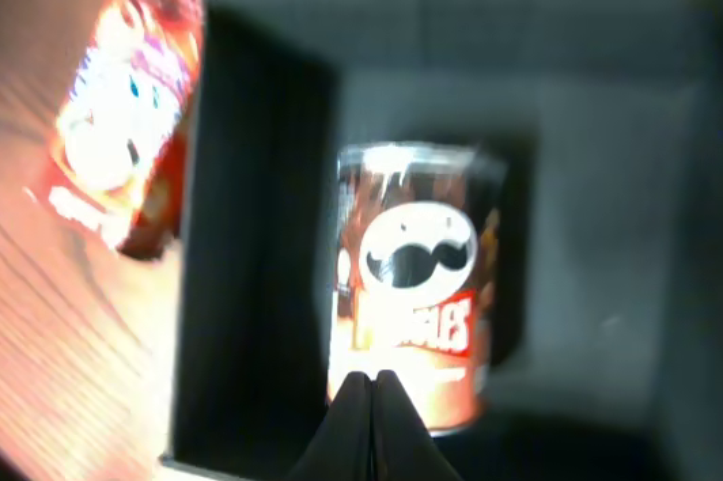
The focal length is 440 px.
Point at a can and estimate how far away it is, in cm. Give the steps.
Location: (419, 188)
Edge pixels: (334, 281), (493, 293)
Size in the image = √((493 − 334)² + (293 − 281)²) = 159 px
Real size ≈ 6.2 cm
Distance from the camera = focal length × real size ÷ size in the image = 440 × 6.2 ÷ 159 = 17.2 cm
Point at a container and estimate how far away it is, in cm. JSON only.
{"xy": [631, 99], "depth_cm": 19.5}
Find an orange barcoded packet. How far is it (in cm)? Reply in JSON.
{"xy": [108, 185], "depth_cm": 20.1}
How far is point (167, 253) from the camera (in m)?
0.252
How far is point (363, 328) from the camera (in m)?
0.164
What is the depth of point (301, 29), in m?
0.188
